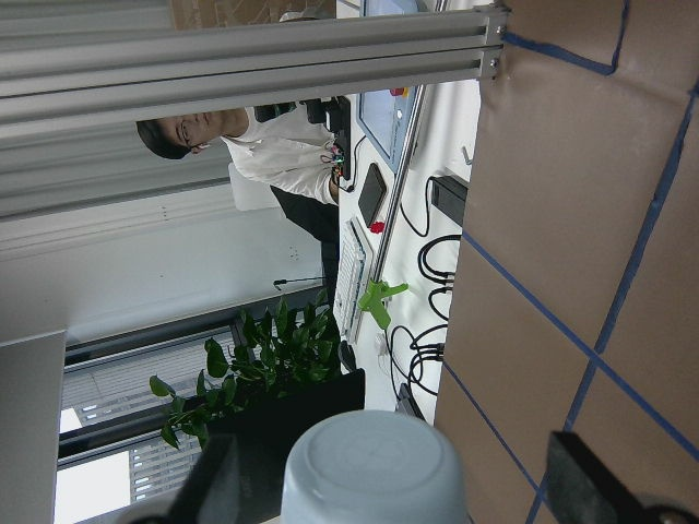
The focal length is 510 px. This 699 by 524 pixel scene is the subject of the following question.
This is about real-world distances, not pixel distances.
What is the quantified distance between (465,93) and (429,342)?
0.477 metres

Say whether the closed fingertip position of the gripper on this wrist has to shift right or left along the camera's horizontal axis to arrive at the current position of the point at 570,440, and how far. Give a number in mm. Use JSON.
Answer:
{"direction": "right", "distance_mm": 47}

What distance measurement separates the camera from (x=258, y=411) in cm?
92.9

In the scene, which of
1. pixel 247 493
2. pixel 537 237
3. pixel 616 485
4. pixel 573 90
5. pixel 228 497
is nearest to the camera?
pixel 616 485

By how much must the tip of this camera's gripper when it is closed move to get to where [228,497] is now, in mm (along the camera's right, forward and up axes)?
(-45, -25, -5)

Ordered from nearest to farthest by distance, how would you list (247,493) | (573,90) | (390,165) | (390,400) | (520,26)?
(573,90)
(520,26)
(390,165)
(247,493)
(390,400)

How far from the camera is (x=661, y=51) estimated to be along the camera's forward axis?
35.3 centimetres

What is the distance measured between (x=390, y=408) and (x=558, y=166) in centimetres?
98.0

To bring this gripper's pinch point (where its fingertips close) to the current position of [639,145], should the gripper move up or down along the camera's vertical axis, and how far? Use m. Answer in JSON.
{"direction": "up", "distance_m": 0.147}

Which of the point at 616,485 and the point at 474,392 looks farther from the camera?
the point at 474,392

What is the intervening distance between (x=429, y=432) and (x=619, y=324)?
348 millimetres

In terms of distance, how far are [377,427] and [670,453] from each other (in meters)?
0.375

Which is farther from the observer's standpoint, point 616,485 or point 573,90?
point 573,90

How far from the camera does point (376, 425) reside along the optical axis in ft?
0.559

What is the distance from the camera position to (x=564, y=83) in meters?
0.443

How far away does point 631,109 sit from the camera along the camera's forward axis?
1.266 ft

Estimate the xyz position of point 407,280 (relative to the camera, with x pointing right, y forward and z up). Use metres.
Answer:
(0.115, 1.038, -0.037)

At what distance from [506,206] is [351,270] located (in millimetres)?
762

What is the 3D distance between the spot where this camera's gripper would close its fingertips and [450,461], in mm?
19

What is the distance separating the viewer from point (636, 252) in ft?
1.351

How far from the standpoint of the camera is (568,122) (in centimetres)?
44.9

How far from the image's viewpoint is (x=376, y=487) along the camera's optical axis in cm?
14.7

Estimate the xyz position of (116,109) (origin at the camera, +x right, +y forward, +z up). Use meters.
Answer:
(-0.185, 0.399, 0.120)

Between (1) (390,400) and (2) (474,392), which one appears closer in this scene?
(2) (474,392)

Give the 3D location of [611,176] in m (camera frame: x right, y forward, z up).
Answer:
(0.214, 0.418, 0.071)

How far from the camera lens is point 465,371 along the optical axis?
2.410ft

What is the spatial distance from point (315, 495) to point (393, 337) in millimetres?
1052
